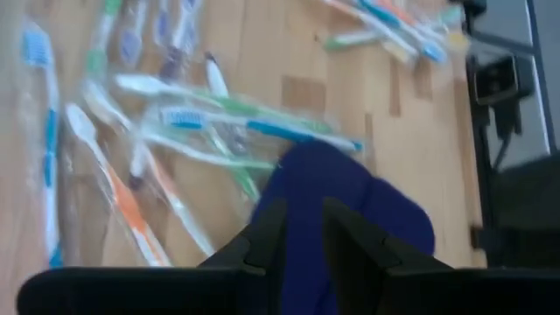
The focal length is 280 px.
Camera-to-pixel column 177, row 171 range (centimeters)? Leave out the unit.
23.4
I want to know how far pixel column 104, row 169 is from the camera. I need it in centimeters. Leave out the unit.
22.0
When you look at this picture and think about how far things are from the camera, which would you say is nearer, pixel column 127, row 87 or pixel column 493, row 92?
pixel column 127, row 87
Farther one, pixel column 65, row 101 or pixel column 378, row 159?
pixel column 378, row 159
Does pixel column 201, row 190 sit beyond the 10 centimetres mark from the camera? Yes or no?
yes
